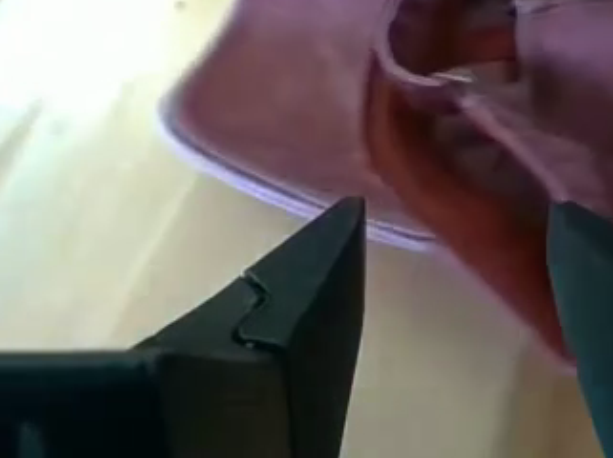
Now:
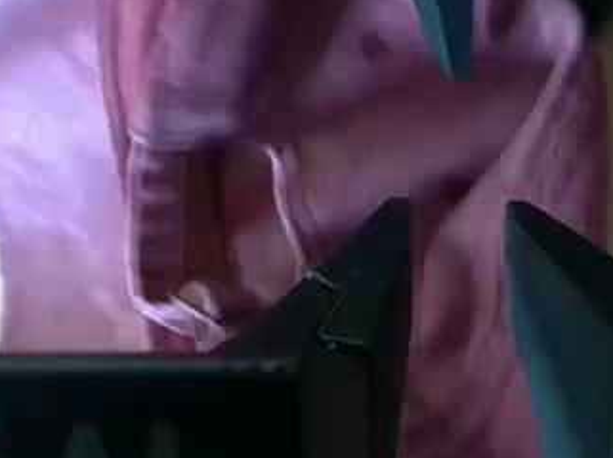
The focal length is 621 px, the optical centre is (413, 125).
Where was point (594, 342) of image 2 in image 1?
on the gripper
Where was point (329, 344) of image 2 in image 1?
on the gripper
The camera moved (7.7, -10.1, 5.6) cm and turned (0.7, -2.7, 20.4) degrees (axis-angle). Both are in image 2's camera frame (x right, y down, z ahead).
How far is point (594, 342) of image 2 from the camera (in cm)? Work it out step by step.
In image 1: it moves with the camera, so can't triangulate
Estimated depth ≈ 6.8 cm
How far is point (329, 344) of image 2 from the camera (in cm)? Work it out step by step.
In image 1: it moves with the camera, so can't triangulate
Estimated depth ≈ 5.9 cm
